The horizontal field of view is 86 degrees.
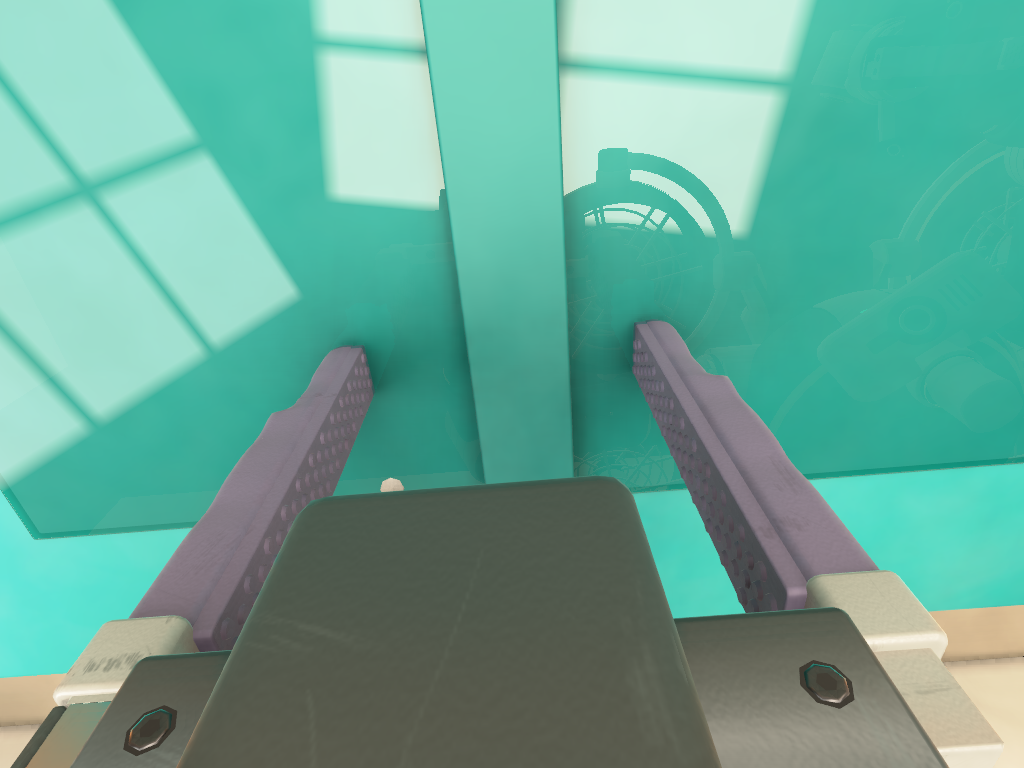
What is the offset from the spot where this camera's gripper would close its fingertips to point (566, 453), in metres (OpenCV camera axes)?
(0.021, 0.031, 0.009)

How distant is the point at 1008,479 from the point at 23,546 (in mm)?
358

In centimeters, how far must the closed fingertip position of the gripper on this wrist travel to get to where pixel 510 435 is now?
2.5

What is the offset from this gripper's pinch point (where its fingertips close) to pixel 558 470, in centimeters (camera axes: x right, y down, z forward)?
(1.9, 3.7, 1.2)

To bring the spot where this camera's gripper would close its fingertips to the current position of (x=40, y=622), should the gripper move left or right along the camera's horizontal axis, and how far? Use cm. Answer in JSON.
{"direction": "left", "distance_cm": 18.7}

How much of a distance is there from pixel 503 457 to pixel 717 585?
11.0 cm

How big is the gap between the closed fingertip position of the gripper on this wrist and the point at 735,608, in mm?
150

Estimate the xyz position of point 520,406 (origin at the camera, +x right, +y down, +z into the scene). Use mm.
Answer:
(3, 7, 169)

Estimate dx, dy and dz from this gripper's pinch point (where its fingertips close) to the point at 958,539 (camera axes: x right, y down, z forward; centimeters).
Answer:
(17.4, 6.7, 4.0)

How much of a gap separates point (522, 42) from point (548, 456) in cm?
11.5

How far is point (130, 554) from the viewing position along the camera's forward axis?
0.205 metres

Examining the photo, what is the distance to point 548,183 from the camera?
138 mm

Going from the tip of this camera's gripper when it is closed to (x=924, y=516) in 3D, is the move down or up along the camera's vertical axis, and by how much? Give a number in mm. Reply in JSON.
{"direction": "down", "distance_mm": 57}

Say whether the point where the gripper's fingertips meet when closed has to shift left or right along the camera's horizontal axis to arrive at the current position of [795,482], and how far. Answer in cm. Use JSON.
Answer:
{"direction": "right", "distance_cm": 5.2}

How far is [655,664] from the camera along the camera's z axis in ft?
0.111

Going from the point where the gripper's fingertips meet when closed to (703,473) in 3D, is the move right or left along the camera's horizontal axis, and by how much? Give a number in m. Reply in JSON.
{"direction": "right", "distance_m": 0.041}

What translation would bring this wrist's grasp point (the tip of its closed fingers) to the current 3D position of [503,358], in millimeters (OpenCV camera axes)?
(1, 1, -8)

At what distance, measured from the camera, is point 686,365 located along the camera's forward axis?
13.5 centimetres

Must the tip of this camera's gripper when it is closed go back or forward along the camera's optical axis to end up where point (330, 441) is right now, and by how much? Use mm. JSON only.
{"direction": "back", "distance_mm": 38}

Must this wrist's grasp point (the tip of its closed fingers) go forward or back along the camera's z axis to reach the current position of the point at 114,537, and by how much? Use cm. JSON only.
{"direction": "forward", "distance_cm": 3.2}
